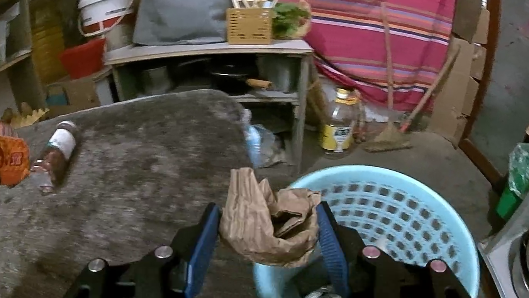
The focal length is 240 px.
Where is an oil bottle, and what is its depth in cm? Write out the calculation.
Pixel: (337, 133)
Edges: (333, 158), (346, 89)
Span in pixels = √((346 - 333)² + (158 - 89)²) = 70 px
Physical span ≈ 33.7 cm
Distance = focal length × physical span / span in pixels = 240 × 33.7 / 70 = 115.5 cm
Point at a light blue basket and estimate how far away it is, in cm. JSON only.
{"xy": [392, 210], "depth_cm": 29.9}
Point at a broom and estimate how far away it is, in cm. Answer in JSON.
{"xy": [390, 139], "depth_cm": 121.4}
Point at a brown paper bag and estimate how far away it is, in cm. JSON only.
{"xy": [270, 228], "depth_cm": 9.9}
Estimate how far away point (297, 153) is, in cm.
98.0
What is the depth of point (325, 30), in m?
1.09
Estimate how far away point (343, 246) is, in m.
0.08
